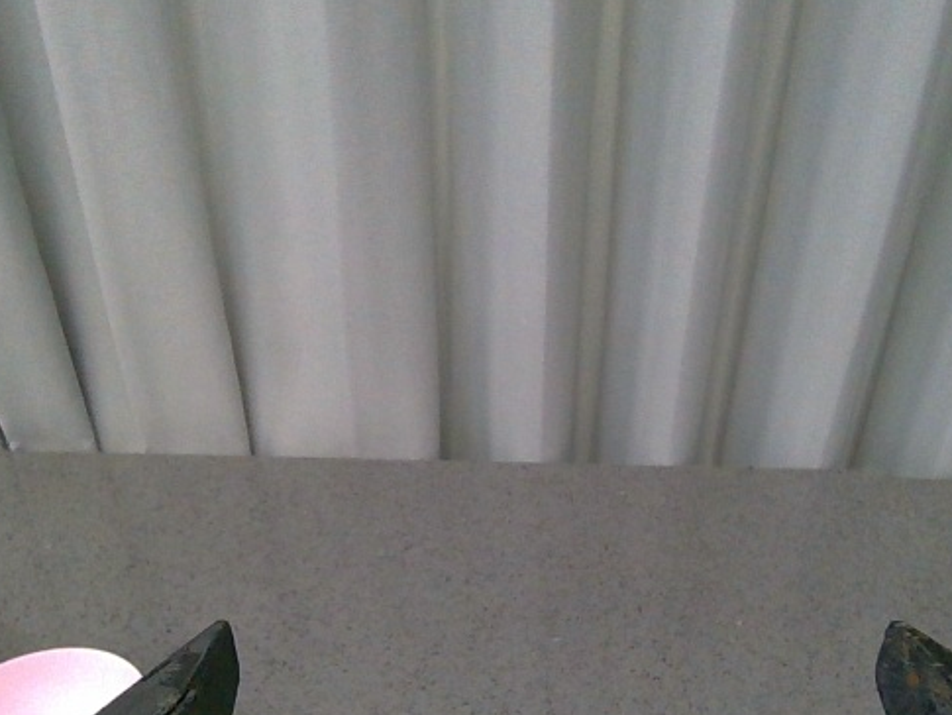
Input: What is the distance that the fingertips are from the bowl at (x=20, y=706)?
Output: 0.44 meters
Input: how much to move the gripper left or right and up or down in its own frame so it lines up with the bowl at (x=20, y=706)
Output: 0.26 meters to the left and 0.26 meters down
